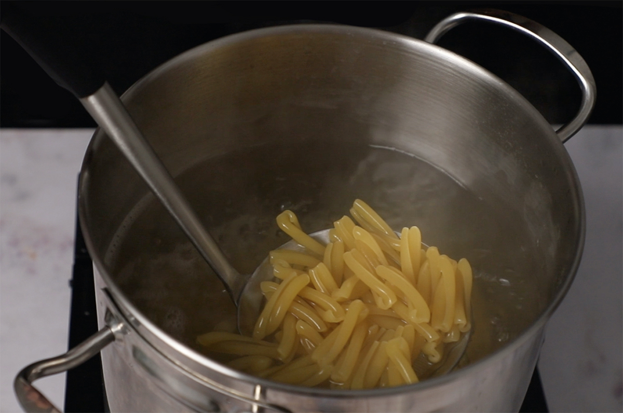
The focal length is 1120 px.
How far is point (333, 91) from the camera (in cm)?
67.3
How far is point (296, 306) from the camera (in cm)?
59.2
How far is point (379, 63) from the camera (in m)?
0.648
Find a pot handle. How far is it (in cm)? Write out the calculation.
Pixel: (545, 41)
Opposite edges: (458, 12), (595, 96)
Size in the image = sqrt((595 - 458)**2 + (96 - 12)**2) = 161 px
Real size ~ 8.8 cm
Depth = focal length * real size / size in the image = 1120 * 8.8 / 161 = 61.2 cm
